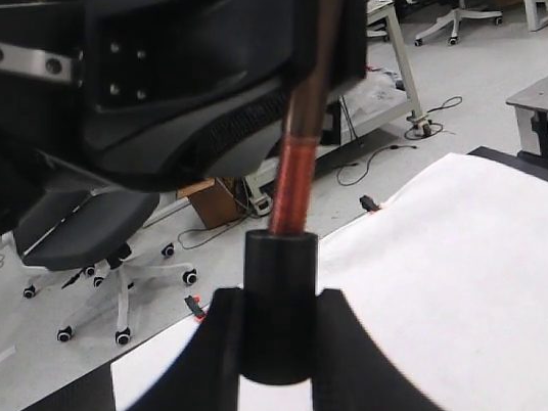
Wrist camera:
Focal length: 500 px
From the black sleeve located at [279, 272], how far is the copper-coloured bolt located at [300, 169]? 25 millimeters
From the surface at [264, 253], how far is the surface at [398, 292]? 474 millimeters
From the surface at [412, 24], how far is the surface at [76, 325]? 3183 millimeters
